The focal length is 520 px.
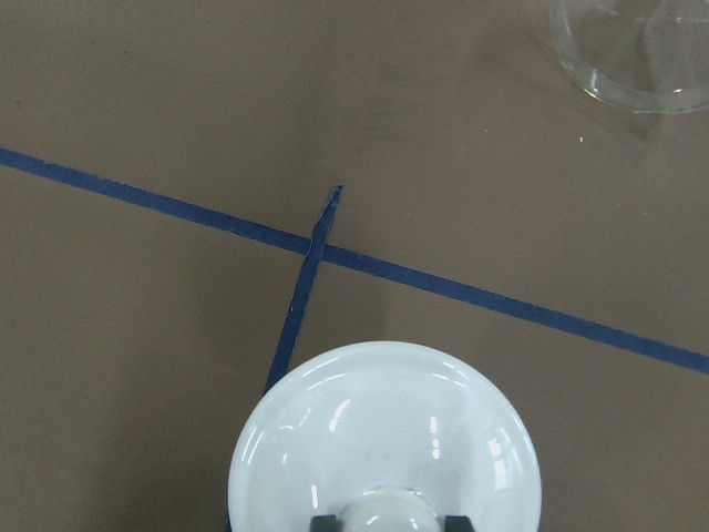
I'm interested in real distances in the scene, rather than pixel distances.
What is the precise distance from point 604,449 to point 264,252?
21.9 cm

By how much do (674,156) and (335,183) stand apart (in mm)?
195

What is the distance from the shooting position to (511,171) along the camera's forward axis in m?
0.296

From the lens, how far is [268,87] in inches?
11.90

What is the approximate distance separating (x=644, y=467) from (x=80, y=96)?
385 mm

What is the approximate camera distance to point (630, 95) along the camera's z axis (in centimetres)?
29.8

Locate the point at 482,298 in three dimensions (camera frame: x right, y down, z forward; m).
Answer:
(0.072, 0.017, 0.290)

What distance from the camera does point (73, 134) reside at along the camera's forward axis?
301 mm

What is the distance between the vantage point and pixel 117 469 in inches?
11.27

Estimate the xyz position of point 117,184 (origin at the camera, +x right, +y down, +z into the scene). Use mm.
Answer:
(-138, -49, 299)

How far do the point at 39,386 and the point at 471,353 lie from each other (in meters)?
0.245

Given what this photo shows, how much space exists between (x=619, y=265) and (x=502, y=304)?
2.75 inches

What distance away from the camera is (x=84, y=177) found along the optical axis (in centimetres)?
29.9

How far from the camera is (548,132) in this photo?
297 millimetres

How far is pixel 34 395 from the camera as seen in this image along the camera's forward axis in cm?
29.1

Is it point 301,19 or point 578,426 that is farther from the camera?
point 301,19

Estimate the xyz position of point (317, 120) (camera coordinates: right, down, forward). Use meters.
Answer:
(-0.022, -0.087, 0.300)

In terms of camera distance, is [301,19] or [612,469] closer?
[612,469]

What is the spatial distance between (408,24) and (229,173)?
13.7 cm

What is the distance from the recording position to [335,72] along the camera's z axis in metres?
0.302
